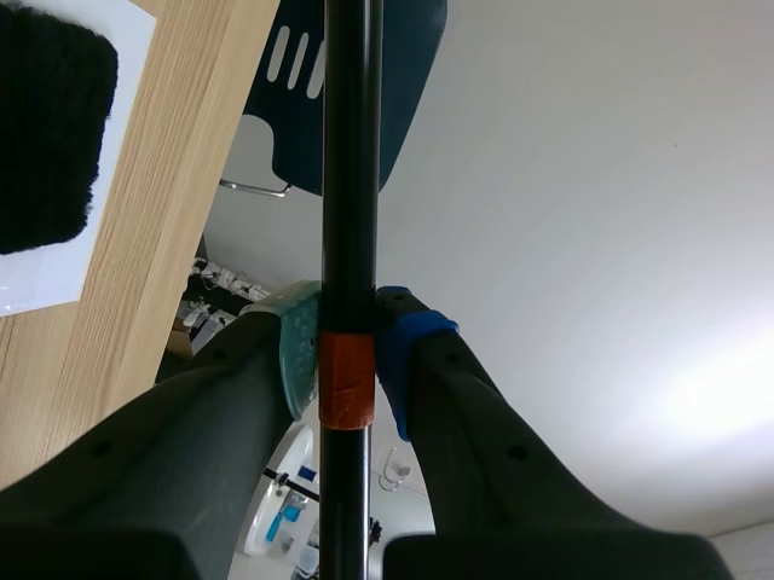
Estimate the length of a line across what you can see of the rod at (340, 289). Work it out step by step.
Actual size ≈ 1.2 cm
Edge pixels: (321, 289), (373, 290)
Size in the image = sqrt((373 - 321)^2 + (290 - 289)^2) = 52 px
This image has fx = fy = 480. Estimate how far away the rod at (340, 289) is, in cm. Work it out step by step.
Distance from the camera = focal length * actual size / size in the image = 480 * 1.2 / 52 = 11.1 cm
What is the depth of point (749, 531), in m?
1.88
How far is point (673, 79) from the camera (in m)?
0.99
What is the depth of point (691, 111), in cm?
101.5
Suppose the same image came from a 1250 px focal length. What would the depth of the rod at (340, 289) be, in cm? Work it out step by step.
Distance from the camera = focal length * actual size / size in the image = 1250 * 1.2 / 52 = 28.8 cm
